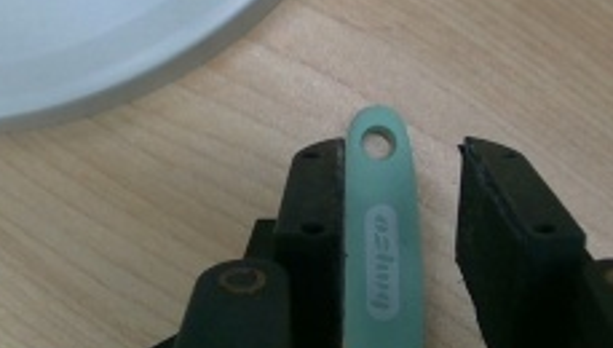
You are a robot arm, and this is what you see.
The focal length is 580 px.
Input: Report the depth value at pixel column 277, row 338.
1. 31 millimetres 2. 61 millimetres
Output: 2
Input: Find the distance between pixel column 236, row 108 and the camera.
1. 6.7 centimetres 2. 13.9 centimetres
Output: 2
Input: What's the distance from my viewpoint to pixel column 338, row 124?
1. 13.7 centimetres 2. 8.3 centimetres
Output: 1
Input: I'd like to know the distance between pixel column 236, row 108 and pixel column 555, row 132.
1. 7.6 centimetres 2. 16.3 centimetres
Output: 1
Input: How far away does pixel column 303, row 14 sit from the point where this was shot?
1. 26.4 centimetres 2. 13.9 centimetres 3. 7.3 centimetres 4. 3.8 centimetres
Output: 2
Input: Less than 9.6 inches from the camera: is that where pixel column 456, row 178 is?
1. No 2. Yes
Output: 2
